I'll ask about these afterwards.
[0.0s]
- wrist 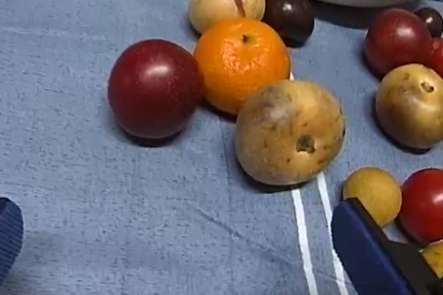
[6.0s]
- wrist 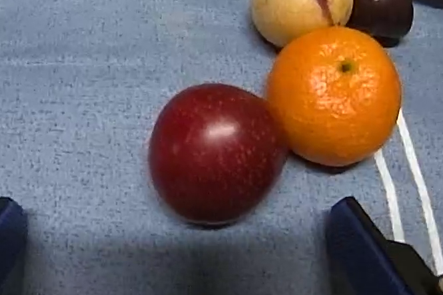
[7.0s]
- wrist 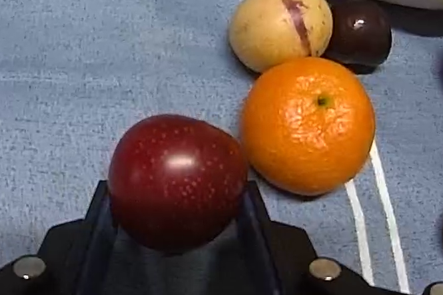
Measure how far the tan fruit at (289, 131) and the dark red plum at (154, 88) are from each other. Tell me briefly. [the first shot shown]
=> I get 5.2 cm.
